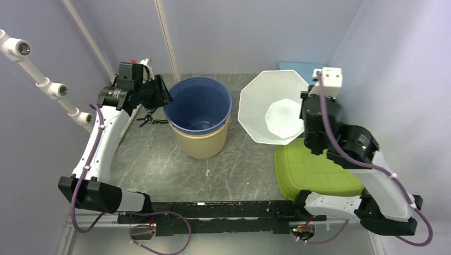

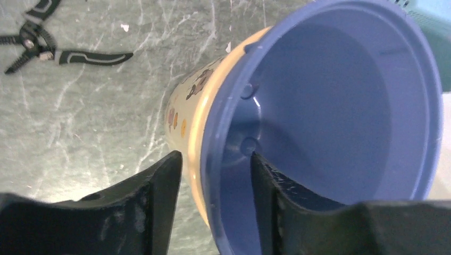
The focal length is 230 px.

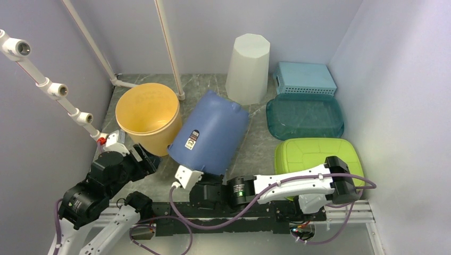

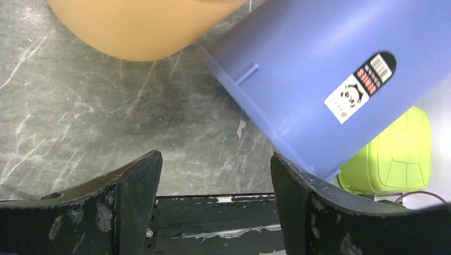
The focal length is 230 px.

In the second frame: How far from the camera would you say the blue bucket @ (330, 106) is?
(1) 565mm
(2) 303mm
2
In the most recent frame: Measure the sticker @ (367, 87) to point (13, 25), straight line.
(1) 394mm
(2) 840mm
1
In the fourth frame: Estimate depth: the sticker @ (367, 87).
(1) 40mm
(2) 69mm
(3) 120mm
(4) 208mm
4
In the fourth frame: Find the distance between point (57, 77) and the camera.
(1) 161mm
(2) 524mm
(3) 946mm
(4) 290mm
4
